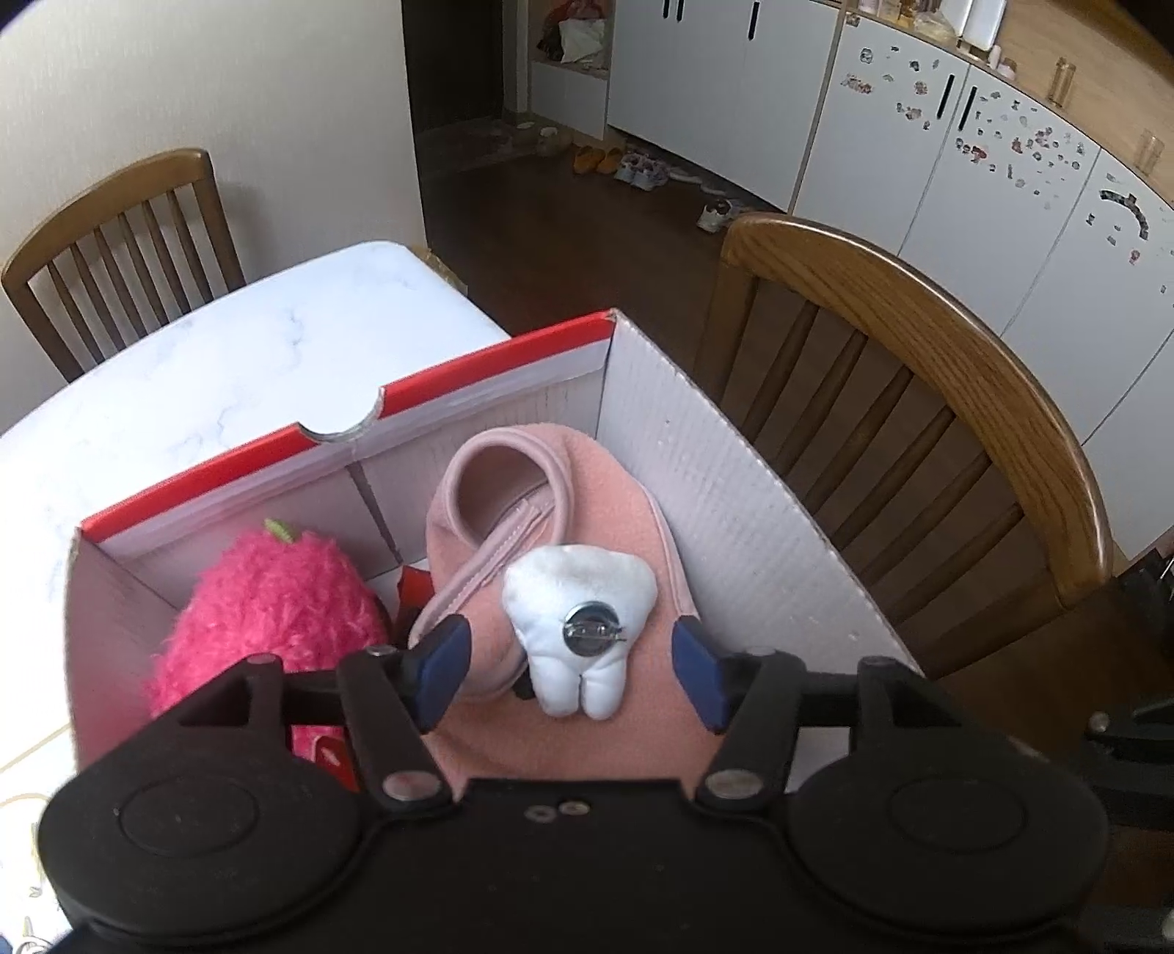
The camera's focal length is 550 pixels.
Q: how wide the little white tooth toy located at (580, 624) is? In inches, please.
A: 1.5in
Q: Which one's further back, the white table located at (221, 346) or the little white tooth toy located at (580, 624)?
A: The white table
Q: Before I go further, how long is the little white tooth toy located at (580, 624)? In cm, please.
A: 5.3cm
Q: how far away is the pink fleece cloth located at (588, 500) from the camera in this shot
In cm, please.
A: 19.4cm
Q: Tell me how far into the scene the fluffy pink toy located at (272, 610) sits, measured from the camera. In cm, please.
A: 13.1cm
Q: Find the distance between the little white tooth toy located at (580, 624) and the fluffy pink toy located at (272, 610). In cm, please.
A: 8.8cm
